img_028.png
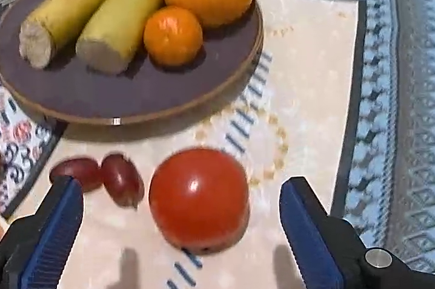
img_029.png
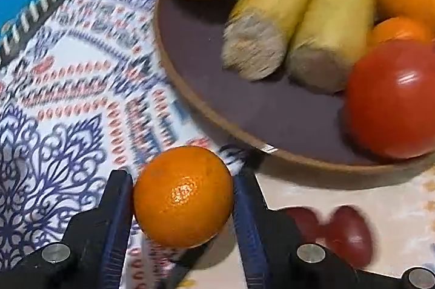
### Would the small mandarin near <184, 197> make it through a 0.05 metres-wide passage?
Yes.

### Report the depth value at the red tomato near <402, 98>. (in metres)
Approx. 0.118 metres.

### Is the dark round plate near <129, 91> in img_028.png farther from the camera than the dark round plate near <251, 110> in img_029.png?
Yes.

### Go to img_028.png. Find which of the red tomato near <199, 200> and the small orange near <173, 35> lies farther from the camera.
The small orange.

